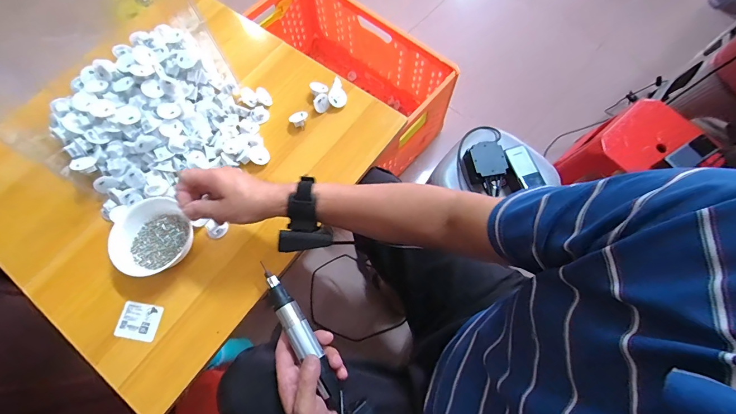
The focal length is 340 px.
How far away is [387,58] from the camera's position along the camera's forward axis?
108.6 centimetres

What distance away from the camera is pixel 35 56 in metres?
0.524

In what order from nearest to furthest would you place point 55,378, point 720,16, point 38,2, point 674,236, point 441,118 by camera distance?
1. point 674,236
2. point 38,2
3. point 55,378
4. point 441,118
5. point 720,16

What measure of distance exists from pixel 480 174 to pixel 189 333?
24.74 inches

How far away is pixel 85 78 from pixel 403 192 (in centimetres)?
54.7

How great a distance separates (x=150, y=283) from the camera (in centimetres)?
51.3

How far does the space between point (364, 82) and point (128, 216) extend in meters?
0.968

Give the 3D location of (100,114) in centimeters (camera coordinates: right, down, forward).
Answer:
(-41.2, -14.2, 52.8)

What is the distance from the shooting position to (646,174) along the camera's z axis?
0.246 meters

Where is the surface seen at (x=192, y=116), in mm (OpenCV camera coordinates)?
(-289, -149, 564)

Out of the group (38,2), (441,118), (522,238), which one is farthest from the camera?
(441,118)

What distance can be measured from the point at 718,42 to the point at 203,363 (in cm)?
200.6

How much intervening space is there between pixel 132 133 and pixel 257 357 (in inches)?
15.91

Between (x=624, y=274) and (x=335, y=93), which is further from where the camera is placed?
(x=335, y=93)

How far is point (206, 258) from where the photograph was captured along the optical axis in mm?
527

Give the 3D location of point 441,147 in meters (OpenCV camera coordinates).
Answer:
(0.253, -0.205, 1.182)

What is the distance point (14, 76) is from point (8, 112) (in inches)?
2.14

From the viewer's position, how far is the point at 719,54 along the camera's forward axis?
3.256 feet

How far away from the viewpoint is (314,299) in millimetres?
1012

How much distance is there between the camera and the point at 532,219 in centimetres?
30.3

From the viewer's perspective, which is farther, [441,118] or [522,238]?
[441,118]

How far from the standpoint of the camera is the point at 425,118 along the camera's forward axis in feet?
3.005

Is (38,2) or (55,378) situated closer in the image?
(38,2)
